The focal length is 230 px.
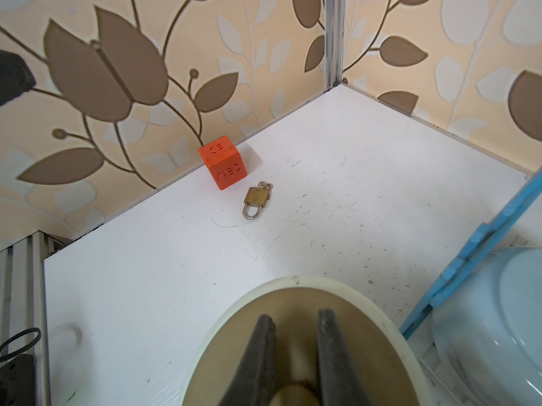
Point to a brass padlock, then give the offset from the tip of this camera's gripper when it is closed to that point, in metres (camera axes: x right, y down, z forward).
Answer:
[255, 199], offset (-0.034, -0.055, 0.307)

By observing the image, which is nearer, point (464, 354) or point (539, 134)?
point (464, 354)

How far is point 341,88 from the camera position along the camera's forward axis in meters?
0.574

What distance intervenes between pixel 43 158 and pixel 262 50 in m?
0.452

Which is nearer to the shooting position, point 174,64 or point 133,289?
point 133,289

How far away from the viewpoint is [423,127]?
1.468ft

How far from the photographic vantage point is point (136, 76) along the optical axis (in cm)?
41.2

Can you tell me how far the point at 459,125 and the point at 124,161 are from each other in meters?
0.643

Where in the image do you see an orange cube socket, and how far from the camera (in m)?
(223, 164), 0.416 m

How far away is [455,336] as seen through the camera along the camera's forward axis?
17.7 centimetres

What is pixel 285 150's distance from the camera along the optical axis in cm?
47.8

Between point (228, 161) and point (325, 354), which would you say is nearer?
point (325, 354)

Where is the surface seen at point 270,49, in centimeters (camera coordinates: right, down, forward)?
(0.0, -33.9, 53.2)

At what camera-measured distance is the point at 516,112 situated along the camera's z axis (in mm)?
315

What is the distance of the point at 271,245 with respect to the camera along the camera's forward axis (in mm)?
355

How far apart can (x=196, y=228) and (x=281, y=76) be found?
16.38 inches

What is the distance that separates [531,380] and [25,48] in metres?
0.601

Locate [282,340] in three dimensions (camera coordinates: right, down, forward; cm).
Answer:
(0.4, 4.6, 8.2)

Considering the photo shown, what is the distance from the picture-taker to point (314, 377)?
0.065 m
